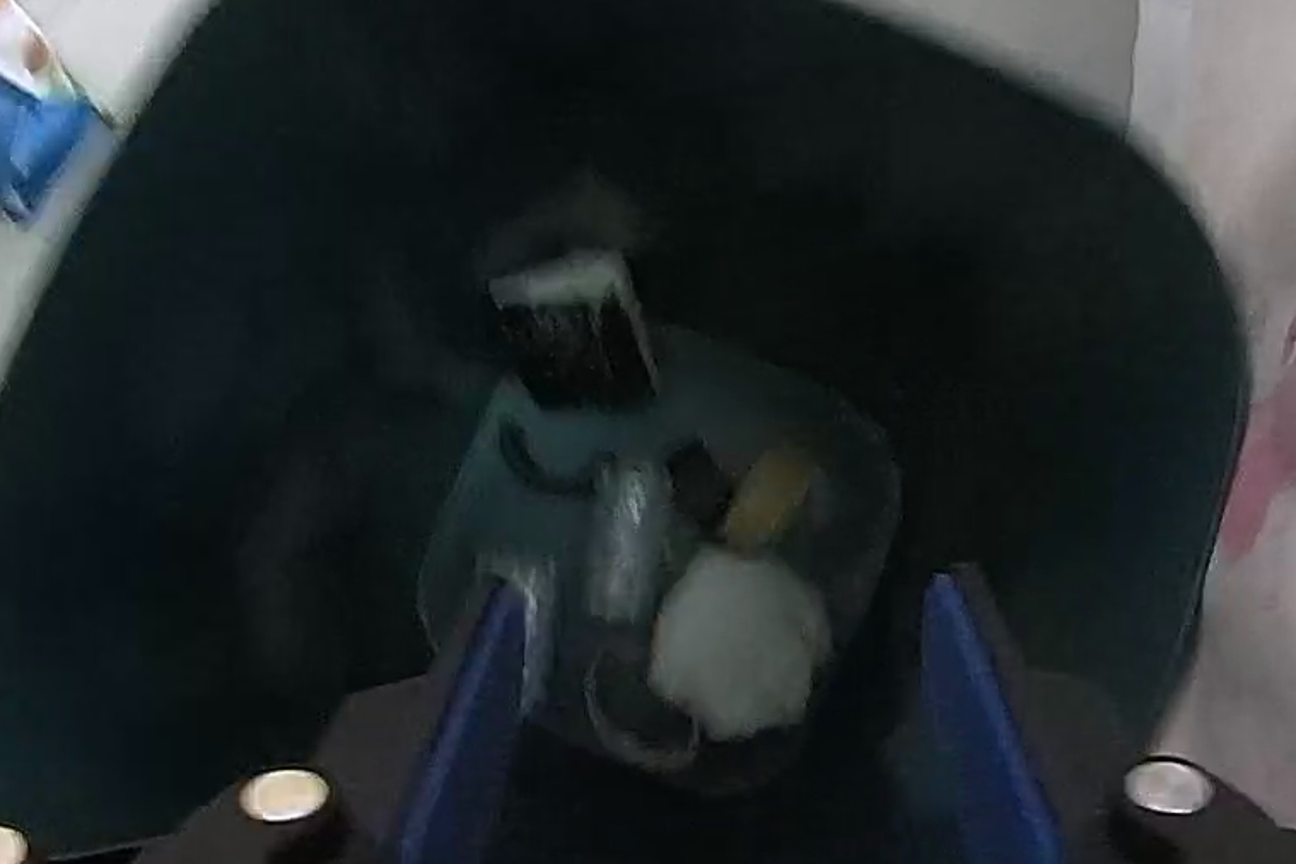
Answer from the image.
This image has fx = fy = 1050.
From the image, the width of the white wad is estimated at 66 mm.
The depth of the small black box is 403 mm.
